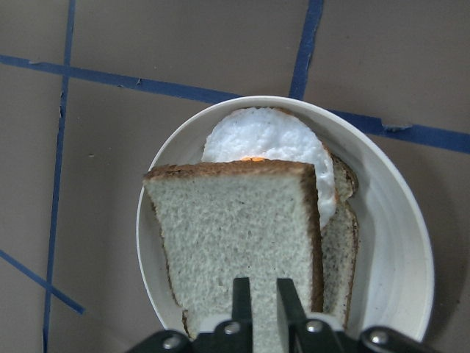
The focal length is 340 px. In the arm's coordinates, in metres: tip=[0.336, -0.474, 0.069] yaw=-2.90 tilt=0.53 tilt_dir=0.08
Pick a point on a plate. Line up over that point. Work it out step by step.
Plate: at (393, 277)
Spot straight below the gripper: (286, 280)
Offset right in the image ≈ 0.050 m
Offset up in the image ≈ -0.003 m
Image right, in the arm's axes = (cos(yaw), sin(yaw)) = (cos(-2.90), sin(-2.90)) = (-0.971, -0.239)
Image up, in the arm's axes = (-sin(yaw), cos(yaw)) = (0.239, -0.971)
Move = offset right · image right + offset up · image up = 0.050 · (-0.971, -0.239) + (-0.003) · (0.239, -0.971) = (-0.049, -0.009) m
Goal = tip + move = (0.336, -0.474) + (-0.049, -0.009) = (0.287, -0.483) m
Length of the move = √((-0.049)² + (-0.009)²) = 0.050 m
Lined up to begin with (within 0.02 m)? 0.050 ≥ 0.02, so no
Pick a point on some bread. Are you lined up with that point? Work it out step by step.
Bread: at (239, 218)
Spot straight below the gripper: (286, 280)
Offset right in the image ≈ -0.026 m
Offset up in the image ≈ 0.032 m
Image right, in the arm's axes = (cos(yaw), sin(yaw)) = (cos(-2.90), sin(-2.90)) = (-0.971, -0.239)
Image up, in the arm's axes = (-sin(yaw), cos(yaw)) = (0.239, -0.971)
Move = offset right · image right + offset up · image up = -0.026 · (-0.971, -0.239) + 0.032 · (0.239, -0.971) = (0.033, -0.025) m
Goal = tip + move = (0.336, -0.474) + (0.033, -0.025) = (0.369, -0.499) m
Length of the move = √(0.033² + (-0.025)²) = 0.041 m
Lined up (within 0.02 m)? 0.041 ≥ 0.02, so no
